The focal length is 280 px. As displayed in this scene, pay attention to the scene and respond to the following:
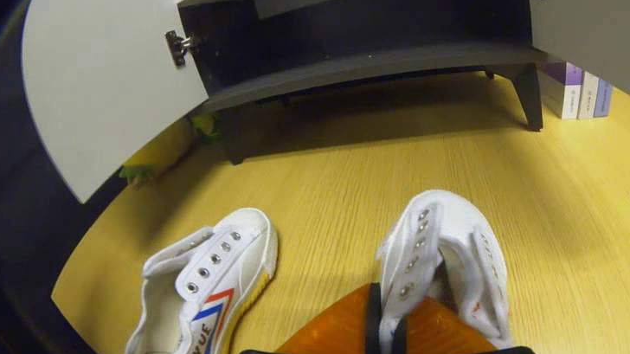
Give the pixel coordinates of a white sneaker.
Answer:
[446, 256]

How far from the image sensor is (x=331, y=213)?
11.74 inches

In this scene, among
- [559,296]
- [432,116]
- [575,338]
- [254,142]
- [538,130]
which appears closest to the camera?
[575,338]

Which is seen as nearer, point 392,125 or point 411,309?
point 411,309

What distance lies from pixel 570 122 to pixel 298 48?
0.571 meters

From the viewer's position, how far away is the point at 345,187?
0.326 meters

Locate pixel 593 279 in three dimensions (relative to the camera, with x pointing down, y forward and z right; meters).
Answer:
(0.099, 0.118, 0.205)

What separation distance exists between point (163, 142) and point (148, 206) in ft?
0.490

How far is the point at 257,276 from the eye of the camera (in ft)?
0.755

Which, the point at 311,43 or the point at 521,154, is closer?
the point at 521,154

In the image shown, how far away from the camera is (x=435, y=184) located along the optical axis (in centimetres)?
27.7

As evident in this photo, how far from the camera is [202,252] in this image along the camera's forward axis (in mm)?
207

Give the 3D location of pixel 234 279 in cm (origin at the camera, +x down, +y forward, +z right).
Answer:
(9.3, 20.8, -7.0)

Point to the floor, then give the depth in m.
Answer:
[607,209], 0.152 m

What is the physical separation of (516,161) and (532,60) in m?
0.144

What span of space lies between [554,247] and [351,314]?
0.186 metres

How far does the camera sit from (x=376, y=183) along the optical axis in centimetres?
31.2

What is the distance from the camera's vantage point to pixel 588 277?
122 mm

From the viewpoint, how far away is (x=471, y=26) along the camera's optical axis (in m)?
0.423
